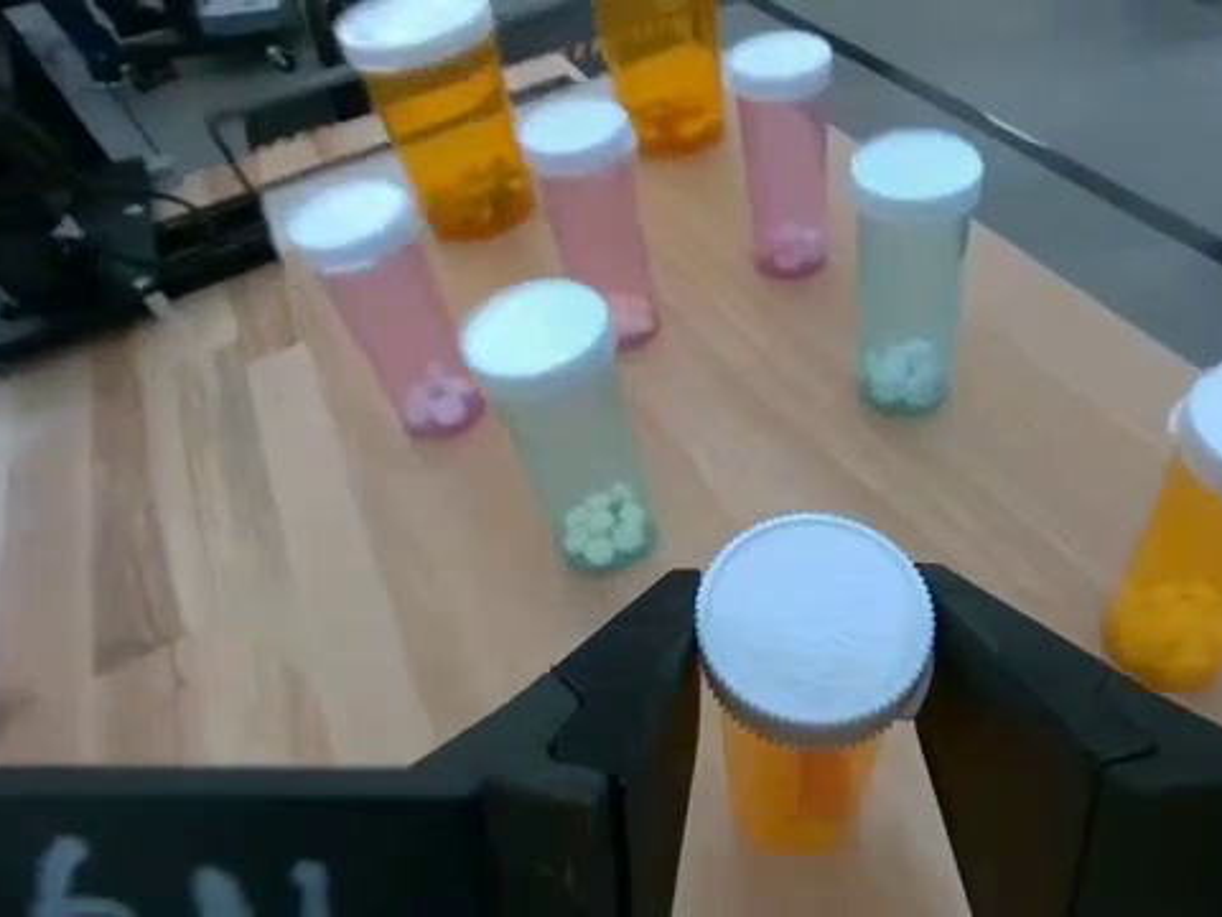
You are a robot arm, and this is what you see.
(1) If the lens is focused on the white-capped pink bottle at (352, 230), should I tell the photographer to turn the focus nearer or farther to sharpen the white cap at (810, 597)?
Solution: nearer
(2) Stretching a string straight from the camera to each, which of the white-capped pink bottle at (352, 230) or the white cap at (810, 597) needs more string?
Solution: the white-capped pink bottle
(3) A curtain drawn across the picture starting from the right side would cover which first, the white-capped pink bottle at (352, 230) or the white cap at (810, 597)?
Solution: the white cap
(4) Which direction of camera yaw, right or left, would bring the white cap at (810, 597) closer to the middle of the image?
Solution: right
